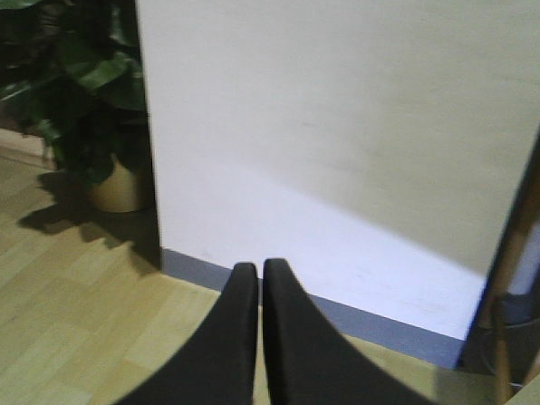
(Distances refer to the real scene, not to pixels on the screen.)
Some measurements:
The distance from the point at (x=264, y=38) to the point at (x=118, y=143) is 0.76 m.
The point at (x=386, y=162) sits 1.02 m from the camera.
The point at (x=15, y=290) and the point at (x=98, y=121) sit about 0.59 m from each other.
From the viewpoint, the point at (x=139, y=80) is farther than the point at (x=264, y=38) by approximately 0.30 m.
